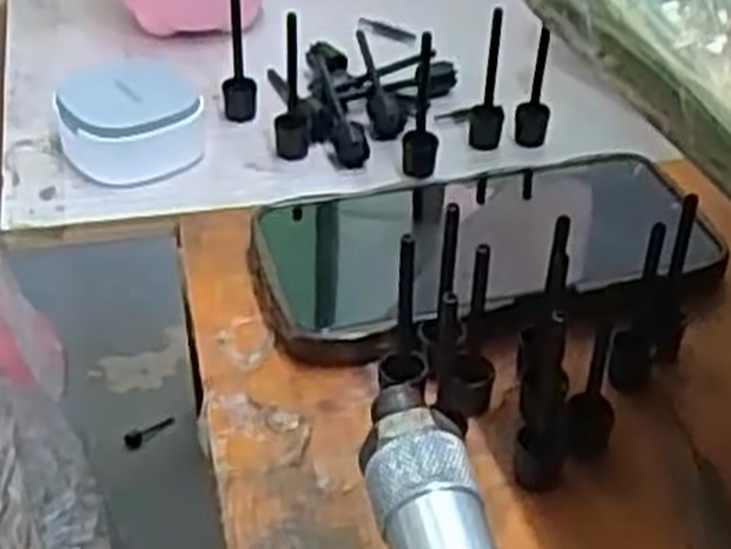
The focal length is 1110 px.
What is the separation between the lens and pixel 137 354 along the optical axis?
4.540 ft

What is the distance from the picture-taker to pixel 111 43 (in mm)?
534

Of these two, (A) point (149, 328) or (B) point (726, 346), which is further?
(A) point (149, 328)

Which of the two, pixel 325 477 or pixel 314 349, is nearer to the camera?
pixel 325 477

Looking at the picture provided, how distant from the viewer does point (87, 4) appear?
563 mm

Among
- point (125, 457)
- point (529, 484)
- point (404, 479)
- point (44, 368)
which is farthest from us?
point (125, 457)

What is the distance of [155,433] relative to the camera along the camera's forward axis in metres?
1.281

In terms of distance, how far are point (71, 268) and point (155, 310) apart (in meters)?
0.111

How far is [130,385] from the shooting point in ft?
4.486

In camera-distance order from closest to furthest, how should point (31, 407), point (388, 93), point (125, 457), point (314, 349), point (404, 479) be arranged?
point (404, 479) → point (314, 349) → point (388, 93) → point (31, 407) → point (125, 457)

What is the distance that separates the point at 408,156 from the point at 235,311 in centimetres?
11.2

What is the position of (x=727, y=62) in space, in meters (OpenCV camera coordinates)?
(0.081, -0.047, 0.241)

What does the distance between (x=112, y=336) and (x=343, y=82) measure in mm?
951

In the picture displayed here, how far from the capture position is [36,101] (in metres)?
0.475

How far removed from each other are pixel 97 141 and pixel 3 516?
0.316 m

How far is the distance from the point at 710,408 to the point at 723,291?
54 millimetres

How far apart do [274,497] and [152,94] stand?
0.192 metres

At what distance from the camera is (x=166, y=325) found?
138.7cm

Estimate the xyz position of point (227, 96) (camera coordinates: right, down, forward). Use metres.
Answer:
(-0.060, -0.078, 0.486)

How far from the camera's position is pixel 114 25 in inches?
21.83

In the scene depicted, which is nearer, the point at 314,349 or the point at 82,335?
the point at 314,349

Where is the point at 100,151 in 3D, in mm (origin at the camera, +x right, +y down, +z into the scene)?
(-104, -48, 444)

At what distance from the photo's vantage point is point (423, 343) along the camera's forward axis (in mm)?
356
